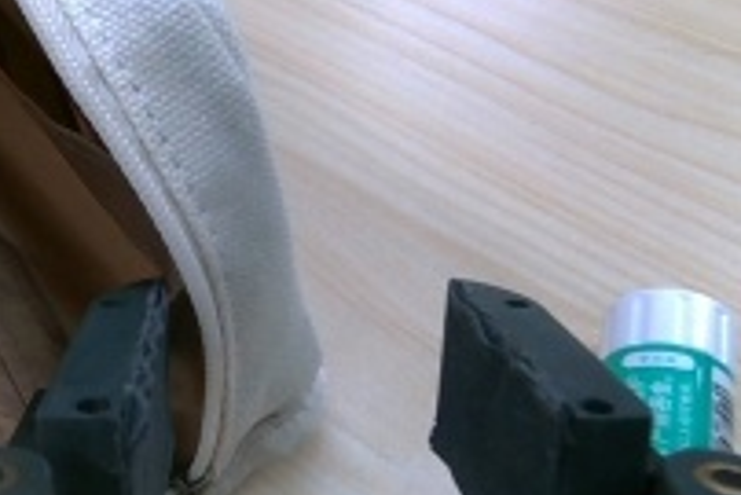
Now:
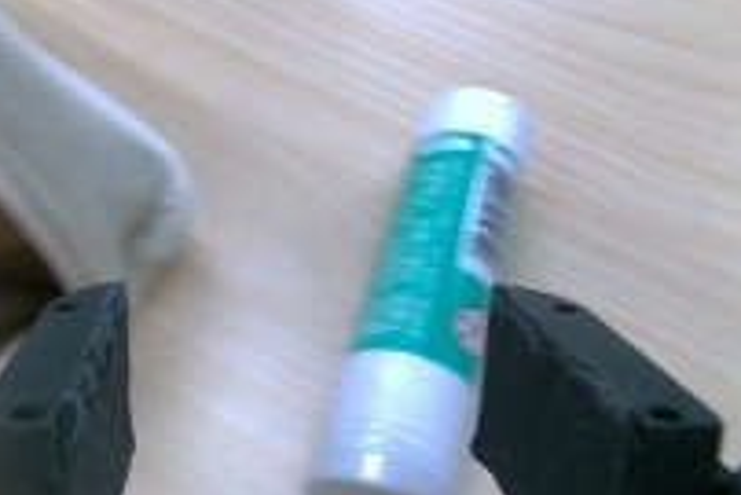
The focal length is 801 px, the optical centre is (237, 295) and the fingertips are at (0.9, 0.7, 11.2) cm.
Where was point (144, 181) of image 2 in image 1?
[302, 377]
